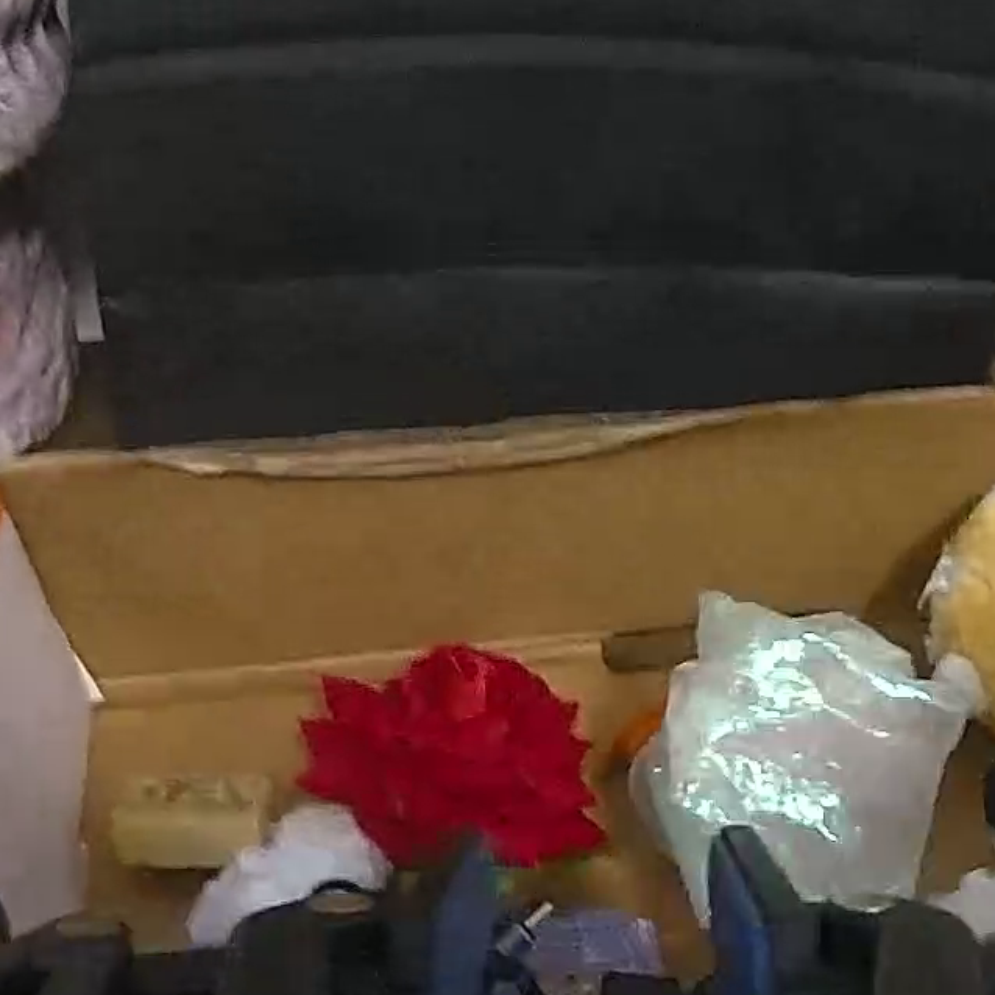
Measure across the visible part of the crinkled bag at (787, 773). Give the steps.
Real size ≈ 5.2 cm
Edge pixels: (658, 732), (933, 819)
Size in pixels = √((933 − 658)² + (819 − 732)²) = 288 px
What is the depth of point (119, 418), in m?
0.30
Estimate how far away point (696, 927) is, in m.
0.22
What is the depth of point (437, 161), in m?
0.28
